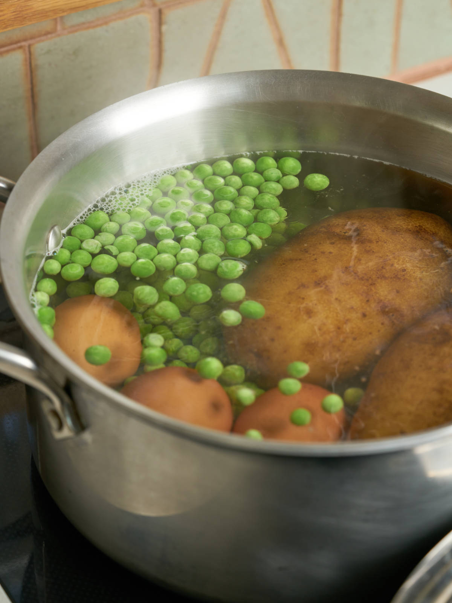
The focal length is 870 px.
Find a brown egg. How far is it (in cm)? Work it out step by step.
Pixel: (281, 412)
Opposite edges: (240, 415), (345, 418)
Size in pixels = sqrt((345 - 240)**2 + (418 - 415)**2) = 105 px
True size ~ 4.4 cm
Distance from the camera = focal length * true size / size in pixels = 870 * 4.4 / 105 = 36.5 cm
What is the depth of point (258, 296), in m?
0.416
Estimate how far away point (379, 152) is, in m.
0.485
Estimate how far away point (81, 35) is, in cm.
49.1
